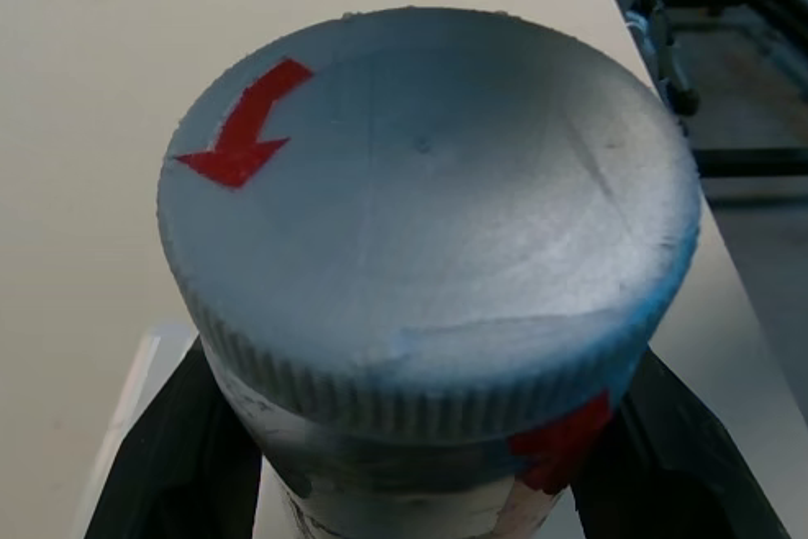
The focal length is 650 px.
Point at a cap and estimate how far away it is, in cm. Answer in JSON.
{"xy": [428, 212], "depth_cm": 6.6}
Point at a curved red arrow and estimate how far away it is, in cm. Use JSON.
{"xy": [238, 154], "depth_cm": 7.2}
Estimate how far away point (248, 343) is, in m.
0.062
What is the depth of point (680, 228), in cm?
6.5
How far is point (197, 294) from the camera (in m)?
0.064
